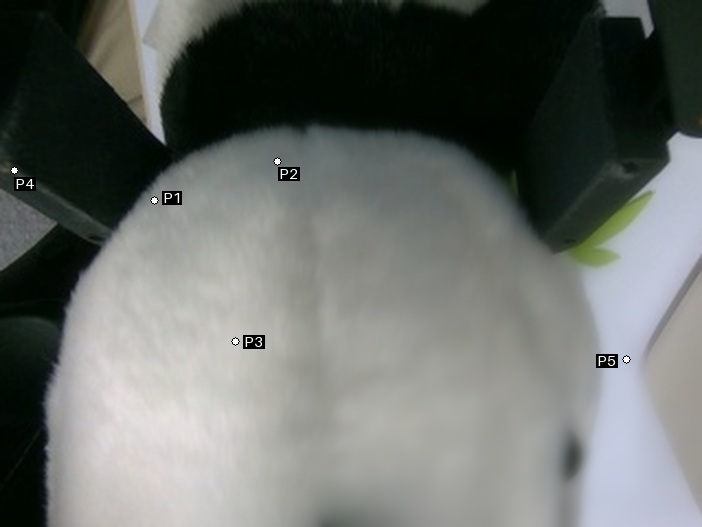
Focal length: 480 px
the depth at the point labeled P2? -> 0.075 metres.
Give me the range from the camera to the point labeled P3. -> 0.068 metres.
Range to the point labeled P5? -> 0.269 metres.
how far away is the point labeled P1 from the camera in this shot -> 0.079 metres.
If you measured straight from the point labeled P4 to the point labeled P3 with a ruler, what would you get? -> 0.039 metres.
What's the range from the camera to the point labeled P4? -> 0.069 metres.
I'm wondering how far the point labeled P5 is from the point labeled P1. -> 0.280 metres.
